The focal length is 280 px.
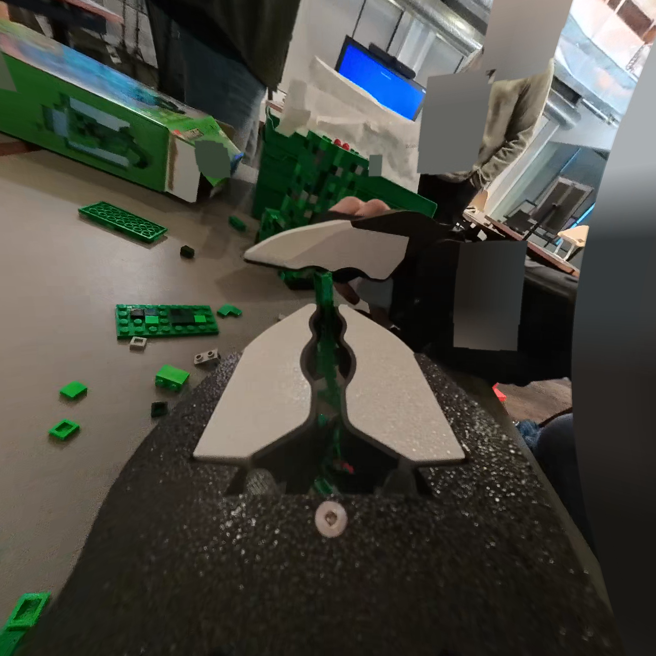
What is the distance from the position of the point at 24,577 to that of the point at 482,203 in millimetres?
4098

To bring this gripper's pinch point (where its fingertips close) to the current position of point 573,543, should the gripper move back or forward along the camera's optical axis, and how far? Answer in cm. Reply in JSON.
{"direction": "forward", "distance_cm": 7.1}

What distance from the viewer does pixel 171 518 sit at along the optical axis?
0.053 m

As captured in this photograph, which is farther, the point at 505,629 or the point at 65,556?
the point at 65,556

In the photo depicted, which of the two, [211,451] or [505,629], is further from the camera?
[211,451]

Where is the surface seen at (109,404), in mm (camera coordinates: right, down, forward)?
(-120, 42, 151)

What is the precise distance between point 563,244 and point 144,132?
378.3 cm

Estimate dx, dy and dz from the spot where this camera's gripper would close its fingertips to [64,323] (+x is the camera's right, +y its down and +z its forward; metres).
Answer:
(-0.167, 0.006, 0.030)

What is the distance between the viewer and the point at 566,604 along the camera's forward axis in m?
0.043

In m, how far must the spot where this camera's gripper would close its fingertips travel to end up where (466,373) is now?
0.276

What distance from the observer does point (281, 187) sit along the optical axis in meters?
0.394

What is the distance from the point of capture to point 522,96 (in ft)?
4.344

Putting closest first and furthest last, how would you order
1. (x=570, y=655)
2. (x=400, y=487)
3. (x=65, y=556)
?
(x=570, y=655), (x=400, y=487), (x=65, y=556)

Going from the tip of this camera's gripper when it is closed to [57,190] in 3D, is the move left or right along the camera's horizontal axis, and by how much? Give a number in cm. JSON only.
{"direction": "left", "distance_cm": 26.6}

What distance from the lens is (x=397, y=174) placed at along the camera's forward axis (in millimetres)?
507

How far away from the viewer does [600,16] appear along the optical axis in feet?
10.645

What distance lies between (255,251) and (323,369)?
0.069m

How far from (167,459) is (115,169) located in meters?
0.410

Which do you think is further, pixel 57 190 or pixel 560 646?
pixel 57 190

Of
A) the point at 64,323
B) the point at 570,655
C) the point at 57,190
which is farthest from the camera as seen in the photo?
the point at 57,190

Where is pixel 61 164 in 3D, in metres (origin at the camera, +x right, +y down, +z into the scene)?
(-0.297, -0.182, 0.307)

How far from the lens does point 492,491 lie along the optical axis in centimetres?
5.8

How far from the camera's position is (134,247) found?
0.256 m

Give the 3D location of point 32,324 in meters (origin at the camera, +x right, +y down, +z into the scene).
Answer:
(-0.177, -0.002, 0.164)

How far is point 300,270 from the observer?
136mm

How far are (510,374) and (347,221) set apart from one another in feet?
0.883
